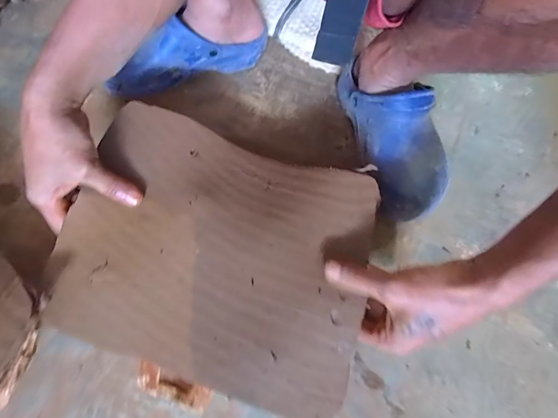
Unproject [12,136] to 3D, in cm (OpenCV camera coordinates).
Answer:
(-37.9, -10.3, 43.2)

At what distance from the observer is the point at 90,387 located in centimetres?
32.6

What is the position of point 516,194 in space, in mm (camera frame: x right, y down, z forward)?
(317, -20, 466)

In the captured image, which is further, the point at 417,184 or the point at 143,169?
the point at 417,184

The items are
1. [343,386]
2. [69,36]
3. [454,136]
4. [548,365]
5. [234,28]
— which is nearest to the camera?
[69,36]

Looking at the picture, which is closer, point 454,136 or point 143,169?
point 143,169

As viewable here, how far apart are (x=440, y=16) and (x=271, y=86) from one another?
302 mm

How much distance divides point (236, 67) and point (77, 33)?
0.891ft

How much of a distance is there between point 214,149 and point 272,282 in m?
0.168

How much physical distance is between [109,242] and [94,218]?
3.0 cm

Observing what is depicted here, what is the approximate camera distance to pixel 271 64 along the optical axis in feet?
1.755

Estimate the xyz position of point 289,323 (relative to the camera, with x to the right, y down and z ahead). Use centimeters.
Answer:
(0.9, 10.7, 31.0)

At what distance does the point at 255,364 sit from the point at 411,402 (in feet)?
0.582

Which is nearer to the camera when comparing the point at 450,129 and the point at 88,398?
the point at 88,398

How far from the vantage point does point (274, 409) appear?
292 mm

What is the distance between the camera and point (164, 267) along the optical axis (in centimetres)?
31.4

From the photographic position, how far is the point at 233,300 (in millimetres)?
316

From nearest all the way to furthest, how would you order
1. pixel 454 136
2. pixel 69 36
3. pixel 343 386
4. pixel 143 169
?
pixel 69 36 → pixel 343 386 → pixel 143 169 → pixel 454 136

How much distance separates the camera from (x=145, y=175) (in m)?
0.344

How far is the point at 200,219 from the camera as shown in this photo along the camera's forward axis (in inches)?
13.21

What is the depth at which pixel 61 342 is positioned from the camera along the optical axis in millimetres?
338

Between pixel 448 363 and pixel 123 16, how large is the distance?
1.559ft

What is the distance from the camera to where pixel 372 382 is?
35.9cm
